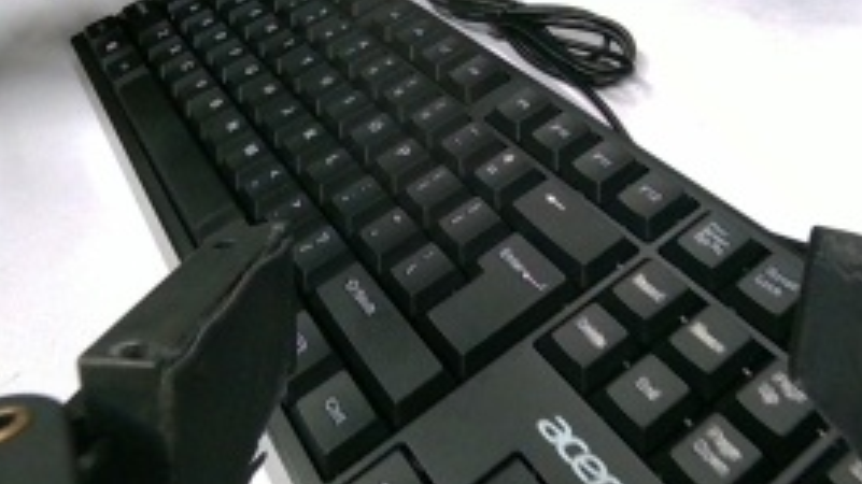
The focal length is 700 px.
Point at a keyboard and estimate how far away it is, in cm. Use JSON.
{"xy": [553, 433], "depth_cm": 15.3}
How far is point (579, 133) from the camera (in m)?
0.211
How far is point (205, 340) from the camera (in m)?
0.069
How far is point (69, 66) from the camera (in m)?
0.349
